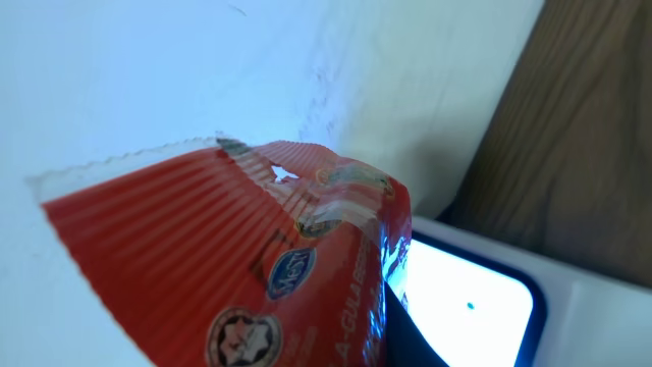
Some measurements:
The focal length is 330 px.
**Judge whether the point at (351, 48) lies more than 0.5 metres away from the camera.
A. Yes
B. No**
B

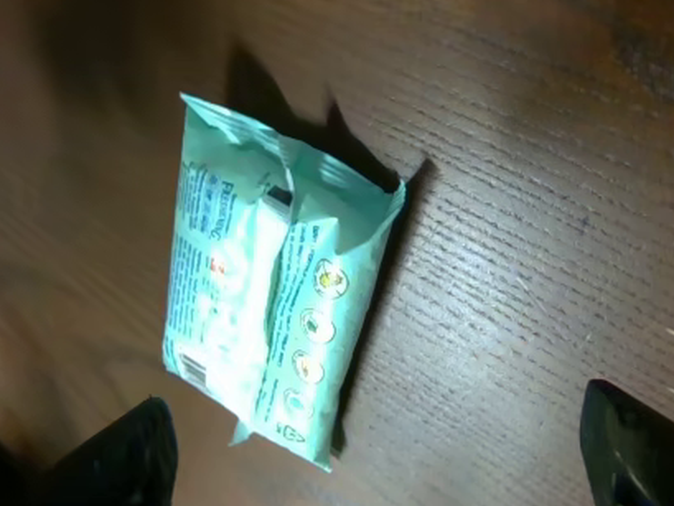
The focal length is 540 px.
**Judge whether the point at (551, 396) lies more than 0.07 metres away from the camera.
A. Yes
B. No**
A

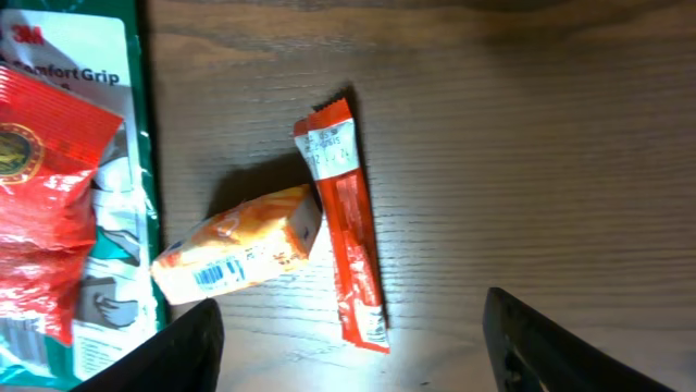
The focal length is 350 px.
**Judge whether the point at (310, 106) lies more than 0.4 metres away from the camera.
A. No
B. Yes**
A

